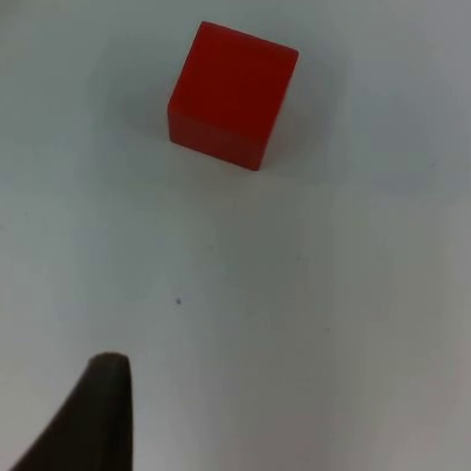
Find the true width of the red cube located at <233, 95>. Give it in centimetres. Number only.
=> 5.0
